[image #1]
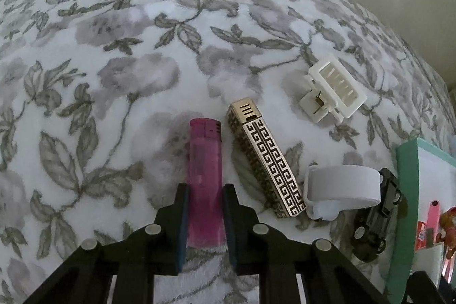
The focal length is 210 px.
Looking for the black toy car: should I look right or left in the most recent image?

Right

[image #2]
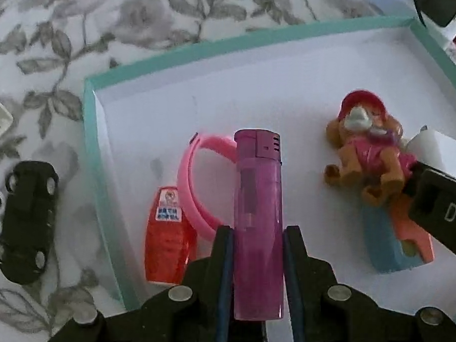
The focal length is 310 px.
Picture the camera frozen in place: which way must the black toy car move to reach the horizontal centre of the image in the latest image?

Right

